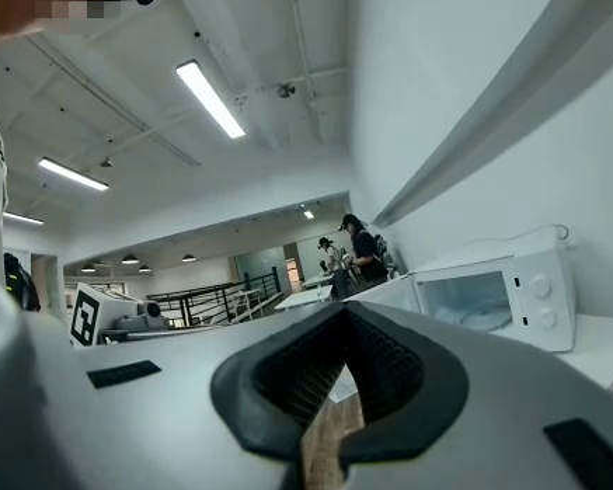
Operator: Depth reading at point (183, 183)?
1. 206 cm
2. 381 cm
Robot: 2
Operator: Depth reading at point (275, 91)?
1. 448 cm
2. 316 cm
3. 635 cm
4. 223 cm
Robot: 4
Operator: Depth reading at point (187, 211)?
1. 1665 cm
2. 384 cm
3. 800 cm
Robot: 2
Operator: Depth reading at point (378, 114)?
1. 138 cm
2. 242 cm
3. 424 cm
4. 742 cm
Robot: 1
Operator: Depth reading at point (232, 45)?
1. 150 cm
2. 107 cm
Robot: 1
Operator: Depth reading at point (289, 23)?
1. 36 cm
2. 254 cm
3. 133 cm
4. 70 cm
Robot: 3
